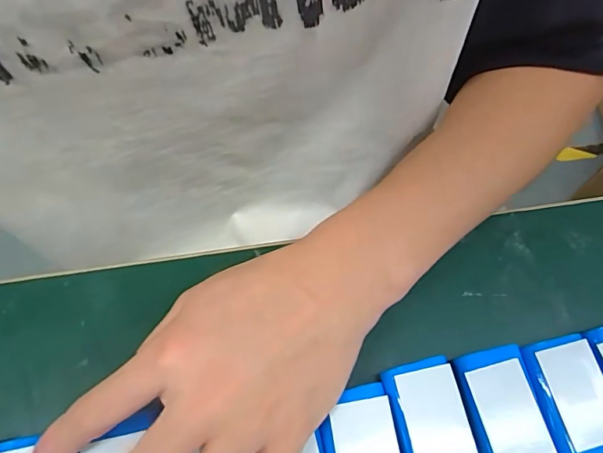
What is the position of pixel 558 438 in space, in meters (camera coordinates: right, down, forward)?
(0.129, 0.106, 0.219)

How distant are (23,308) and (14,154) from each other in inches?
3.41

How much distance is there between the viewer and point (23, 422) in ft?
0.825

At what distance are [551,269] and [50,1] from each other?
290 millimetres

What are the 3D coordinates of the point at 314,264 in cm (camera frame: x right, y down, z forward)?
(0.7, 1.8, 22.2)

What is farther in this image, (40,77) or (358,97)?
(358,97)

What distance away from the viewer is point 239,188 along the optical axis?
1.192 ft

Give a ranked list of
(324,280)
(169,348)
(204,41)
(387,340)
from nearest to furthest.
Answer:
(169,348) → (324,280) → (204,41) → (387,340)

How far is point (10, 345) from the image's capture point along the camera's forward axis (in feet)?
0.885

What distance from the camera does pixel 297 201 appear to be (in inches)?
15.05

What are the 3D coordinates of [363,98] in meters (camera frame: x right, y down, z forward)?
(0.040, -0.078, 0.293)

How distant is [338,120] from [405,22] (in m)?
0.076

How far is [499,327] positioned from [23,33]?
0.919 ft

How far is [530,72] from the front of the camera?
271 mm

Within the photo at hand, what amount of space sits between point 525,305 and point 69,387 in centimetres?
26.0

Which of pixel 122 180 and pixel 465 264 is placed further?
pixel 122 180

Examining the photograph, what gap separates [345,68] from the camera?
0.908 ft

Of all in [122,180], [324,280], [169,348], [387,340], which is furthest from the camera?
[122,180]

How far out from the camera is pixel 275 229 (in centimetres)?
40.6

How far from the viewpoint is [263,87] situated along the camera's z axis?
0.922 feet

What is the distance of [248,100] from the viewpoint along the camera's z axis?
28.8 cm

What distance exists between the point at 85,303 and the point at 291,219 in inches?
6.75
